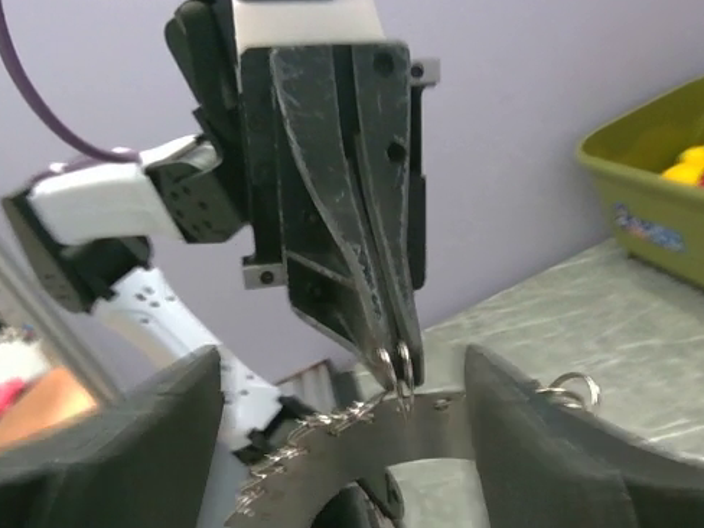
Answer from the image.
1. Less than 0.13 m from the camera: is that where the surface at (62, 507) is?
yes
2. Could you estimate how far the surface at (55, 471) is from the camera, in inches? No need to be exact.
Roughly 3 in.
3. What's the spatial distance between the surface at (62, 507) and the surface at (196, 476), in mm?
My estimate is 55 mm.
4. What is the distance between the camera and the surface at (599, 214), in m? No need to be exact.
Estimated at 0.89 m.
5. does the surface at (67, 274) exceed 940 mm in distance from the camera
no
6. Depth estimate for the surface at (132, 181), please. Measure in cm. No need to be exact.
38 cm from the camera.
